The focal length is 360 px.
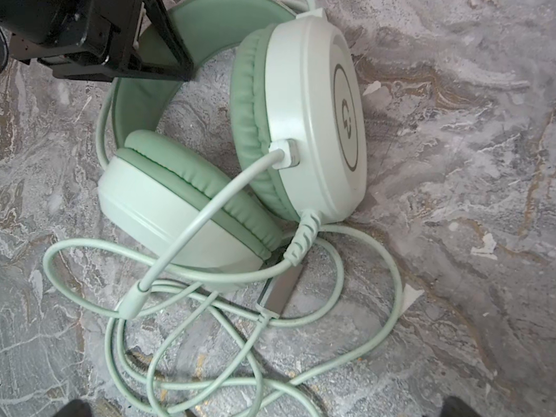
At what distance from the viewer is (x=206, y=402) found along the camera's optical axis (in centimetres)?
22.4

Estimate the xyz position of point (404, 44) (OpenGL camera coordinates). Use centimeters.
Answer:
(8.5, 10.5, -24.8)

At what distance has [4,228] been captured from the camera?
330 millimetres

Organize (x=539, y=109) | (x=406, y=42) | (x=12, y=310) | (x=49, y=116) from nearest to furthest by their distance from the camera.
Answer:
(x=539, y=109) < (x=406, y=42) < (x=12, y=310) < (x=49, y=116)

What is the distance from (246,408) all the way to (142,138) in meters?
0.16

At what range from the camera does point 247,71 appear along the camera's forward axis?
17.2 cm

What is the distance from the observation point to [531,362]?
17.9cm

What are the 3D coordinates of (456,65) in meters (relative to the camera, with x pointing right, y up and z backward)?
(0.113, 0.085, -0.232)

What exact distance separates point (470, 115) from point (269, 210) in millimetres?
136

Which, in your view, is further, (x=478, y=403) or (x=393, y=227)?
(x=393, y=227)

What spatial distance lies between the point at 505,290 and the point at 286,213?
0.397 ft

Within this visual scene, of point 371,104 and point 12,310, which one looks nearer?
point 371,104

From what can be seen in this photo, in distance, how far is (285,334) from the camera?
0.723 feet

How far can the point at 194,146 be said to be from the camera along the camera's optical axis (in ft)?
0.93

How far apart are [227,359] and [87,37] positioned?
0.20 metres

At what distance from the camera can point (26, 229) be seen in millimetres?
320

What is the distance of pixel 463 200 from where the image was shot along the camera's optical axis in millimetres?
209

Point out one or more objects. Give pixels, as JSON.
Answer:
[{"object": "round ring logo", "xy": [348, 111]}]
